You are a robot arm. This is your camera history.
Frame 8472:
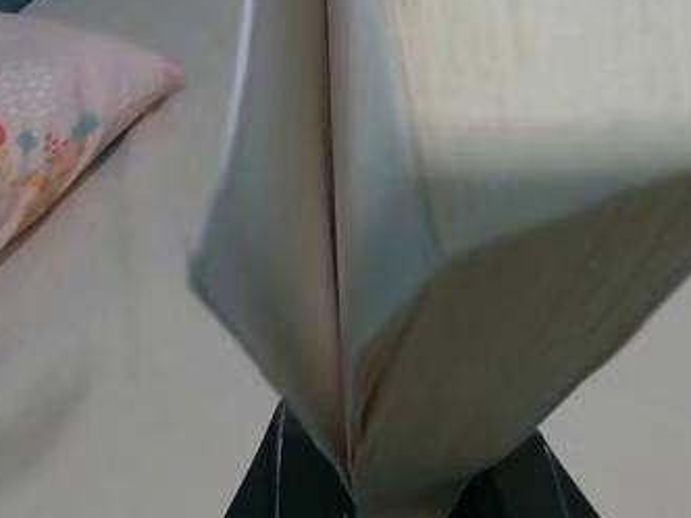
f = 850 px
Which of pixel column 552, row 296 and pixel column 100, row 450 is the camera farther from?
Pixel column 100, row 450.

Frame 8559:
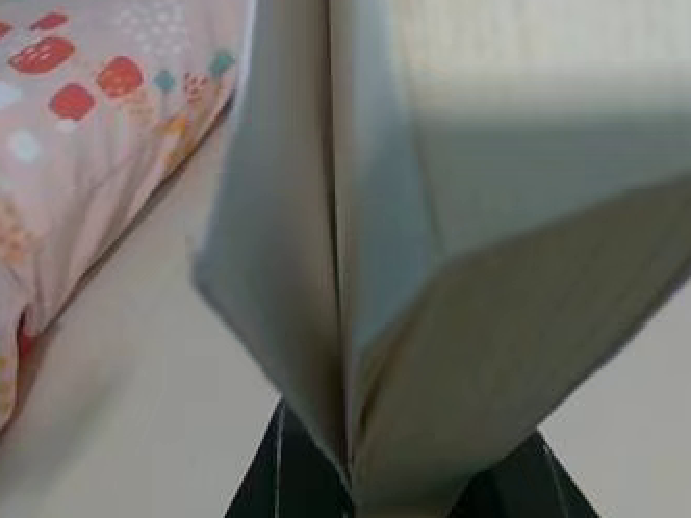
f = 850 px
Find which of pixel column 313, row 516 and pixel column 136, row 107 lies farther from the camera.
Pixel column 136, row 107.

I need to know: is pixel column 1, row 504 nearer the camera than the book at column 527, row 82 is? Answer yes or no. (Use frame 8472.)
No.

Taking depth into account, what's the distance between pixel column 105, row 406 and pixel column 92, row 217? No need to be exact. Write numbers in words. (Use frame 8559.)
Six inches.

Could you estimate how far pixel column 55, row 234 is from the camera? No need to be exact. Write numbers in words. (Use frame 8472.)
Twenty-seven inches.

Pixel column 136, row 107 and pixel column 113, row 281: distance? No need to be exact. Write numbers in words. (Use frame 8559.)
Five inches.

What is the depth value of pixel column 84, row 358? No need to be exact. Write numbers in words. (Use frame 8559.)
Twenty-one inches.

